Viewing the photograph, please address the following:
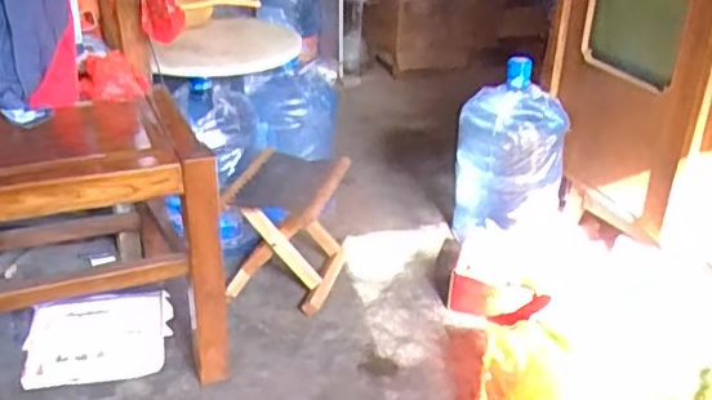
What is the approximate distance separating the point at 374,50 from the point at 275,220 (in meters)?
1.28

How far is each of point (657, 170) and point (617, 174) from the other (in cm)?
11.7

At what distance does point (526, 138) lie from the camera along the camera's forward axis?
164.6 cm

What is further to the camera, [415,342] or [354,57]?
[354,57]

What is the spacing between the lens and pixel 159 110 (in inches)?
57.94

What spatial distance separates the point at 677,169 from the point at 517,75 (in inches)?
17.63

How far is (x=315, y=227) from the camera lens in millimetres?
1749

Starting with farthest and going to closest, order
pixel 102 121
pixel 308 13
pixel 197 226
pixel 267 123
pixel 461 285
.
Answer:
pixel 308 13
pixel 267 123
pixel 461 285
pixel 102 121
pixel 197 226

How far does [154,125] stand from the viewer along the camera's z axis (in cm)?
146.3

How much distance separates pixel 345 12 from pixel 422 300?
1218 millimetres

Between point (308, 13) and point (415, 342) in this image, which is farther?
point (308, 13)

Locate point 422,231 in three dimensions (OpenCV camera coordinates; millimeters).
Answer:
(170, 81, 1879)

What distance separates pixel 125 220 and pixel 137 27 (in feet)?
1.36

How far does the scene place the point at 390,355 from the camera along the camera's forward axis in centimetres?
148.2

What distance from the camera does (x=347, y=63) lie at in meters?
2.73

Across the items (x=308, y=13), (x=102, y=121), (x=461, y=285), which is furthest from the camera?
(x=308, y=13)

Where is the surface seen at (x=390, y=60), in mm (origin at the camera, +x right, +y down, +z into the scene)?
(127, -522, 2740)

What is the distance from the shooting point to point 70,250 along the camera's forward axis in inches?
65.65

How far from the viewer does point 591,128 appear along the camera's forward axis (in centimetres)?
167.2

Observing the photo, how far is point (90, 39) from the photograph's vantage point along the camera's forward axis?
1.48 metres

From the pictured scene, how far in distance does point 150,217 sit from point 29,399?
17.47 inches

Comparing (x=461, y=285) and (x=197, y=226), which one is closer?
(x=197, y=226)

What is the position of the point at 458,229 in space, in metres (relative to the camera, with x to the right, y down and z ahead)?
(0.258, 0.073, 1.847)
